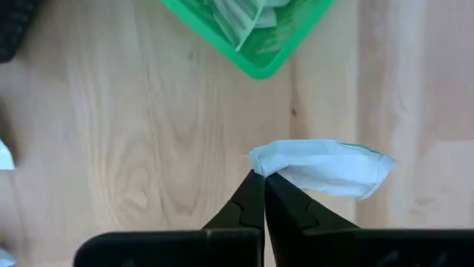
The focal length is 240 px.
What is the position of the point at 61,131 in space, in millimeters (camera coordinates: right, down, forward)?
(-111, -3, 149)

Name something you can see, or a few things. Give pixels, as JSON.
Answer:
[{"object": "small white packet", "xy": [321, 166]}, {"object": "green bin", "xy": [252, 30]}]

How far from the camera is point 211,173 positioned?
0.161 metres

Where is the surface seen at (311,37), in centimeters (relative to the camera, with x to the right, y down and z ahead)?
(4.6, -6.3, 15.3)

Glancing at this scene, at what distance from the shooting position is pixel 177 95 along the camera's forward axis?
151mm

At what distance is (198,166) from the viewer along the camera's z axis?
0.160 metres

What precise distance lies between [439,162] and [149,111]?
0.208 metres

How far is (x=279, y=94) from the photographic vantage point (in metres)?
0.157

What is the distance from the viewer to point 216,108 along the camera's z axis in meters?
0.155

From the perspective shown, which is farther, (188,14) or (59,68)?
(59,68)

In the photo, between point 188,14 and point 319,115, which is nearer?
point 188,14

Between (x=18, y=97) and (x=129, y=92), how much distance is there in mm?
66

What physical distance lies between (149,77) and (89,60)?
0.037 m

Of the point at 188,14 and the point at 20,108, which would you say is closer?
the point at 188,14

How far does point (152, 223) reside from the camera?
0.163 meters

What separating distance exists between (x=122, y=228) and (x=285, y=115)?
0.134 metres

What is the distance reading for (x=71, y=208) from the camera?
0.516 ft

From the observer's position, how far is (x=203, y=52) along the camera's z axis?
0.488ft
